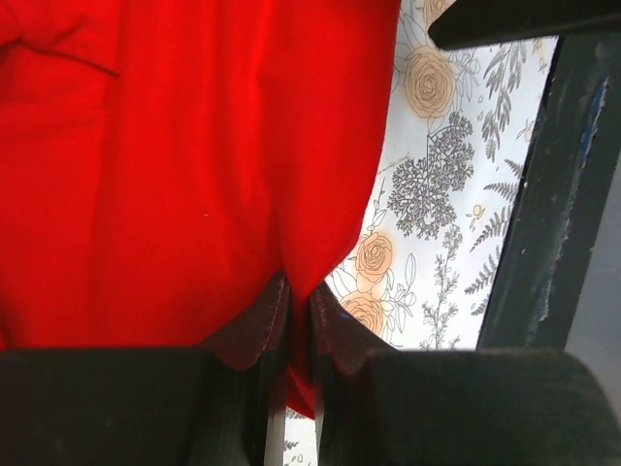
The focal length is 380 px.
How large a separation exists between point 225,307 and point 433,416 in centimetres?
12.6

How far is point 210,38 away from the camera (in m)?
0.137

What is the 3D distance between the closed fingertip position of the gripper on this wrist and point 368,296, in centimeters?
8.3

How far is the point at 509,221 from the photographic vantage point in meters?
0.275

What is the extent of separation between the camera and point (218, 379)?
0.041 metres

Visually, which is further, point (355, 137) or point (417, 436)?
point (355, 137)

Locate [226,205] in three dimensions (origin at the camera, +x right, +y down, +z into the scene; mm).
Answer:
(-29, -12, 143)

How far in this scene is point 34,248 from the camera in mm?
134

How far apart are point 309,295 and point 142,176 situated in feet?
0.247

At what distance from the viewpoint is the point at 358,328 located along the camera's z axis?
9.0 cm

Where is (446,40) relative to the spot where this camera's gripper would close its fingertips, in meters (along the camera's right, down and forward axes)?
(0.063, -0.102, 0.012)

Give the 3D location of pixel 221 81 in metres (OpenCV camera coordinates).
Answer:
(-0.030, -0.057, 0.138)

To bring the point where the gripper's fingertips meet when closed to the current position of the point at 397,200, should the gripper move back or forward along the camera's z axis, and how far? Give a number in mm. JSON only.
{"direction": "forward", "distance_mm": 72}

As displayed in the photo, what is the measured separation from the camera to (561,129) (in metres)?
0.291

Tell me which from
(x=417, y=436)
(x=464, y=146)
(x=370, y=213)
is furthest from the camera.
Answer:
(x=464, y=146)

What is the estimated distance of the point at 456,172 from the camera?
24.2 centimetres

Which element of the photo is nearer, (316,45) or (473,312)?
(316,45)

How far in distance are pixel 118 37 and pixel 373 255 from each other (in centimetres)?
15.8

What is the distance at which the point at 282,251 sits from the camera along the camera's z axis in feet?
0.431

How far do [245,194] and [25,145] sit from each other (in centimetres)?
7.7

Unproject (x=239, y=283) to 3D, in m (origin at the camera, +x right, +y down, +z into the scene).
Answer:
(-0.024, 0.018, 0.146)

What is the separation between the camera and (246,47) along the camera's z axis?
0.137 metres

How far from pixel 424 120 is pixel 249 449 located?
20.6 cm

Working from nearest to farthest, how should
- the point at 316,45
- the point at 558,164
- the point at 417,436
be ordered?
the point at 417,436 → the point at 316,45 → the point at 558,164

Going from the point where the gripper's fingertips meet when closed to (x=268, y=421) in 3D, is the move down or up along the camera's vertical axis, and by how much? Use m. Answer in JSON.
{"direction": "down", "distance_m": 0.017}

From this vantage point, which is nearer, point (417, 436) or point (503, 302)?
point (417, 436)

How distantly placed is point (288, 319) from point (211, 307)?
1.88 inches
